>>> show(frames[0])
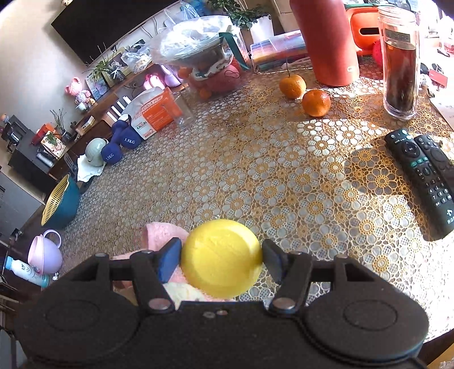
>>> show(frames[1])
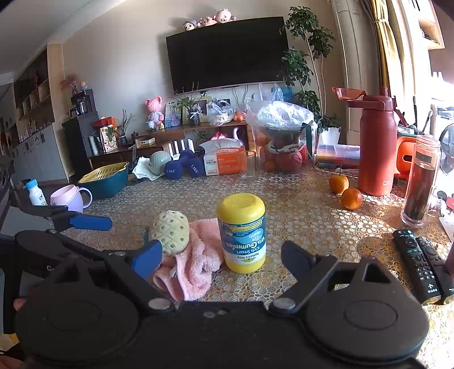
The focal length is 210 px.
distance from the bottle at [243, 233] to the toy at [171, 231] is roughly 4.2 inches
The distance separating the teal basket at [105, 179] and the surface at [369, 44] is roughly 75.0 inches.
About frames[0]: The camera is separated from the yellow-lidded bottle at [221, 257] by 4.9 inches.
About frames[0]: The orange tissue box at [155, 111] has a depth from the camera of 19.2 inches.
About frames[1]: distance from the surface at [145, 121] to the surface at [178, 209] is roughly 84.4 inches
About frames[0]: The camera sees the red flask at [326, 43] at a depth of 10.5 inches.
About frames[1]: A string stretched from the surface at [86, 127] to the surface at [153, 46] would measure 52.0 inches.
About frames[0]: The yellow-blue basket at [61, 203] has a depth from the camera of 18.4 inches.
